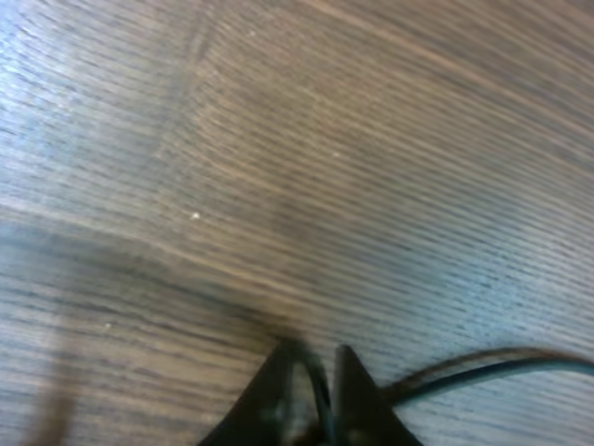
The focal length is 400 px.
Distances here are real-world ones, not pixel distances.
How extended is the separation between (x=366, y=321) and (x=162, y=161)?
0.067m

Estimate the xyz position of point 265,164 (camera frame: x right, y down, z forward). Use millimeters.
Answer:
(-8, -14, 99)

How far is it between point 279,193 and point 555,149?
0.276ft

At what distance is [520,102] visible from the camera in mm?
111

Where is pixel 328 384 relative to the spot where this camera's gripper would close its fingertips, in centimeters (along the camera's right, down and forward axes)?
(0.5, 1.1, 1.5)

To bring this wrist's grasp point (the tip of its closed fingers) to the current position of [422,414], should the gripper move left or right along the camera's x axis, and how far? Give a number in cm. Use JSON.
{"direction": "right", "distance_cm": 3.4}

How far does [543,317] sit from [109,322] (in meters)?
0.125

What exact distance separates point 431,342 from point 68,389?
0.095 meters

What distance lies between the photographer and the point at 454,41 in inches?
4.14

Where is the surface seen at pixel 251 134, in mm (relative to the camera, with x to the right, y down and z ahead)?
(-11, -21, 98)

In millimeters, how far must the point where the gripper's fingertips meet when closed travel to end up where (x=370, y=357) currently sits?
24

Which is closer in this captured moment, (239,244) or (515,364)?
(239,244)

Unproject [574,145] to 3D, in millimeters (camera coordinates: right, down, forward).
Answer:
(84, -23, 117)

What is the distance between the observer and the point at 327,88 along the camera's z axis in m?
0.100

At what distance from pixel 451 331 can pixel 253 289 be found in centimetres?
6.0

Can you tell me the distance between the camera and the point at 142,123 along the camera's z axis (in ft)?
0.304

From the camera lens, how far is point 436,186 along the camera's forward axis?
0.109 metres

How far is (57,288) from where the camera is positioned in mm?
93

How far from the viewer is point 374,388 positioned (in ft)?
0.232

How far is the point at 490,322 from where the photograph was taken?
0.118 m

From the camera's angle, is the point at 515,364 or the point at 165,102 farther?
the point at 515,364

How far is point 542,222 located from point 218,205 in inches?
3.76

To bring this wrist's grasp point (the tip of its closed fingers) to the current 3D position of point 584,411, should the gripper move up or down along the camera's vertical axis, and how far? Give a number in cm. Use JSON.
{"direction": "down", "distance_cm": 3.0}

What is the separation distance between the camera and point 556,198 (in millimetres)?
118
